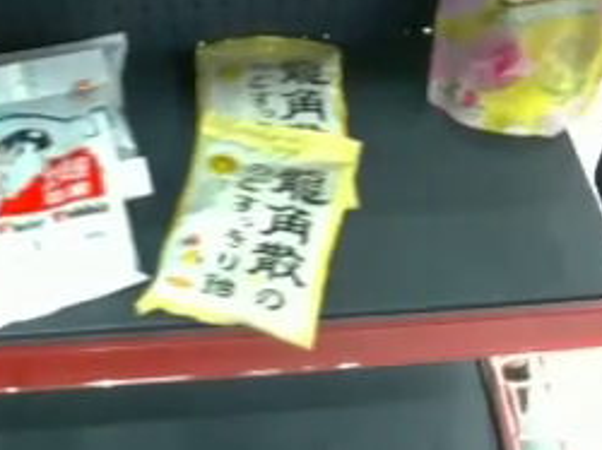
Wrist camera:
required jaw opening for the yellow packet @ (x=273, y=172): 12cm.
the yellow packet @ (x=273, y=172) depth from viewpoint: 65cm.
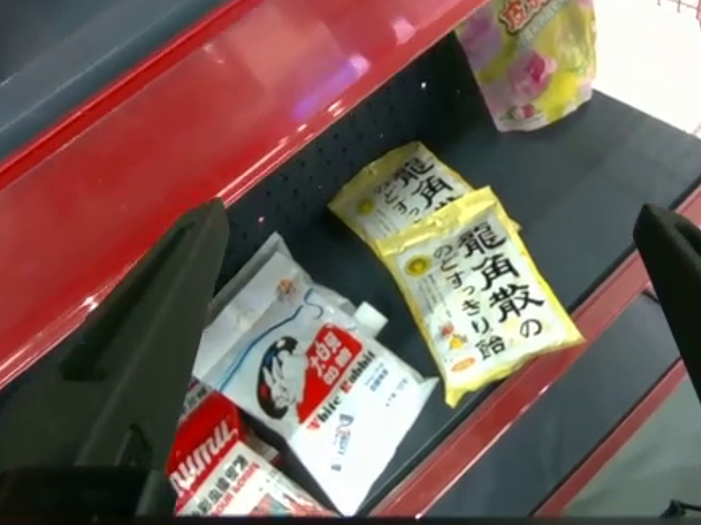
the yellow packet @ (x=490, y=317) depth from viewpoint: 49cm.
